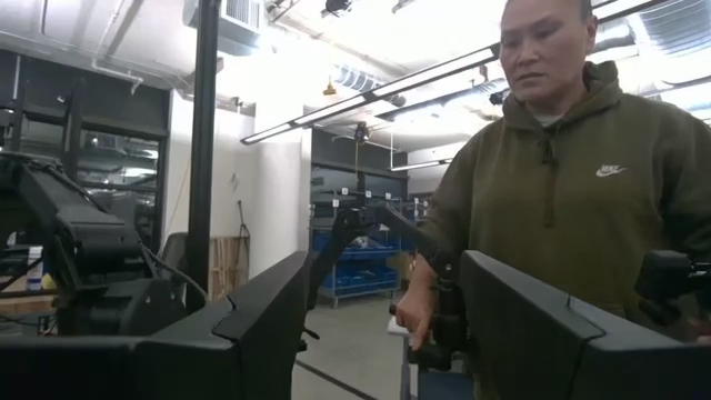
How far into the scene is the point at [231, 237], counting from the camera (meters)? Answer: 5.096 meters.
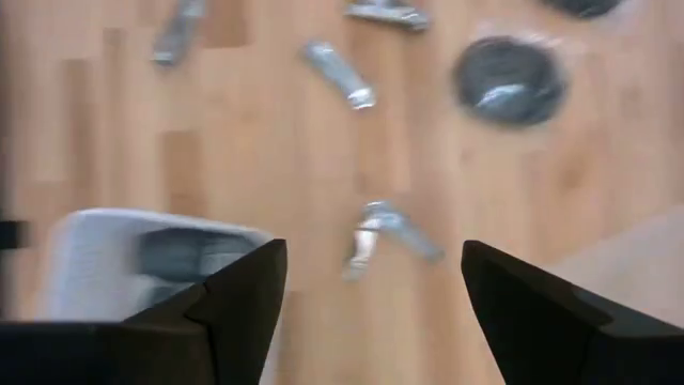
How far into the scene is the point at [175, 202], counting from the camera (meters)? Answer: 0.313 meters.
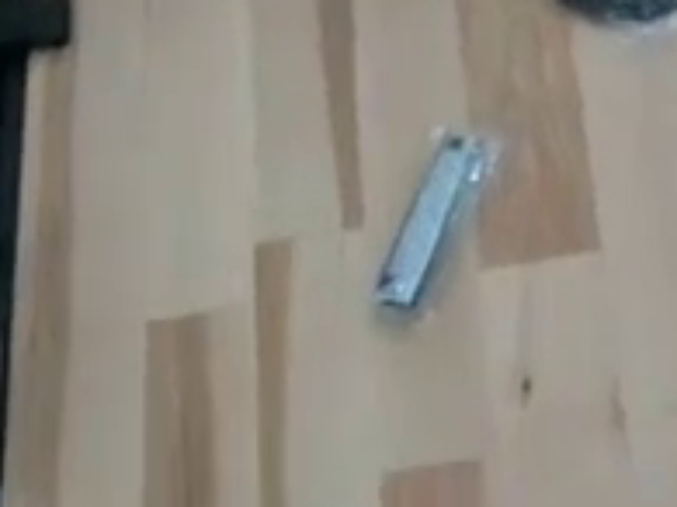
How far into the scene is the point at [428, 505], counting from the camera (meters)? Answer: 0.397 meters.
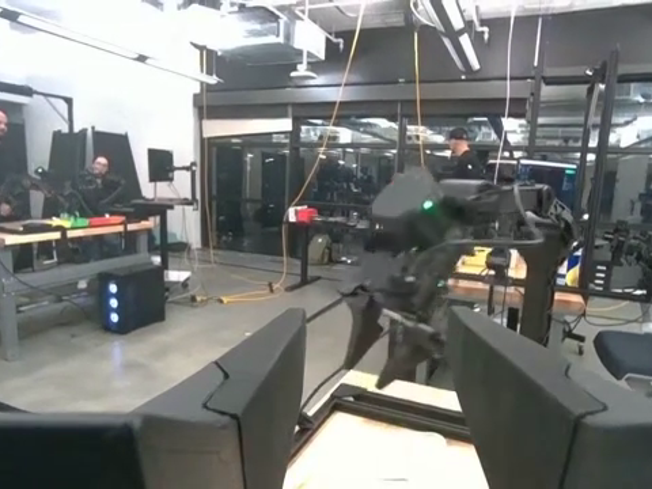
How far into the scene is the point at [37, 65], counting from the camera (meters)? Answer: 4.450 meters.
